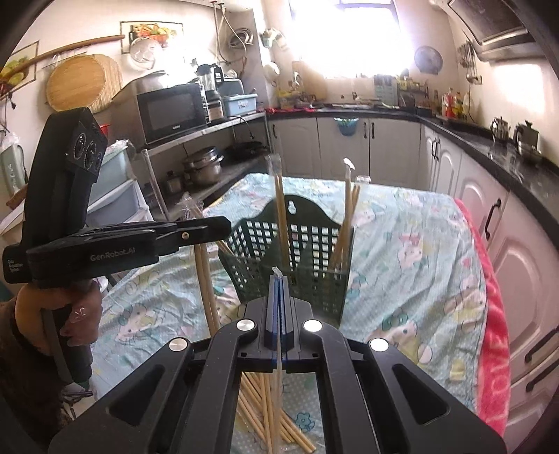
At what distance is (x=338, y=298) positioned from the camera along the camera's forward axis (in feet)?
0.843

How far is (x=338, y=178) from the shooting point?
1732 mm

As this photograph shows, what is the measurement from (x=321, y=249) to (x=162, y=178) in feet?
4.262

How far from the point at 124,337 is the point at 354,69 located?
2.430 metres

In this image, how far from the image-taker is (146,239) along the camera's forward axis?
0.100 m

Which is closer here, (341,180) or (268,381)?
(268,381)

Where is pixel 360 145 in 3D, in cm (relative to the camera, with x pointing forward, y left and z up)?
(147.7, -64.1, 65.1)

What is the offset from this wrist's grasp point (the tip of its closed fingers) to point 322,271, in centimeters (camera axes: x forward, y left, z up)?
(10.8, -5.0, -1.1)

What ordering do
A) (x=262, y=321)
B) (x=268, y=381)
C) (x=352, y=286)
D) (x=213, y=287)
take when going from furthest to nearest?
1. (x=213, y=287)
2. (x=352, y=286)
3. (x=268, y=381)
4. (x=262, y=321)

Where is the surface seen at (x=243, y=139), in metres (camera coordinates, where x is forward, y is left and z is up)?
(1.844, 0.316, 0.835)

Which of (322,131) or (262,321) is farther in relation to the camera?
(322,131)

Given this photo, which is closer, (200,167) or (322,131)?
(200,167)

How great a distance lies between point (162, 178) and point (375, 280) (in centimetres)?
137.2

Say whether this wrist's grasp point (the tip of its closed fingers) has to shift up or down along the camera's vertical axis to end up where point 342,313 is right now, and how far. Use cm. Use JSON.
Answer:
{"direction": "down", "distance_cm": 7.8}

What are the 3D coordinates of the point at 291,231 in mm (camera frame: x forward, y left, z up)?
(312, -20, -2)

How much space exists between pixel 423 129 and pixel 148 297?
1.725 metres

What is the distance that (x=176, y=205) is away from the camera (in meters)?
1.080

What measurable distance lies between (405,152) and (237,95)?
1.375 metres

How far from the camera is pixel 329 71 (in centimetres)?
168.3

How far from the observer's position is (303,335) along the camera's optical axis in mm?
74

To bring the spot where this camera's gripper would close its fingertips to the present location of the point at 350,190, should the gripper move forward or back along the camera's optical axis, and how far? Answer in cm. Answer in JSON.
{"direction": "forward", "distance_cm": 12.0}

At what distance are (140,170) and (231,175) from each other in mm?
620

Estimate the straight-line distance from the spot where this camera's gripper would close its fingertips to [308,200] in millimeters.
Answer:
169

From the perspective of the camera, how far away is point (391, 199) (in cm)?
53.2

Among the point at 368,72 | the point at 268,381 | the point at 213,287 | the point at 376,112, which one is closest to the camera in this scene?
the point at 268,381

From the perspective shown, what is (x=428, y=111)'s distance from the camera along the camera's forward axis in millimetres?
1210

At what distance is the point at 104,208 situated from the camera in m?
0.668
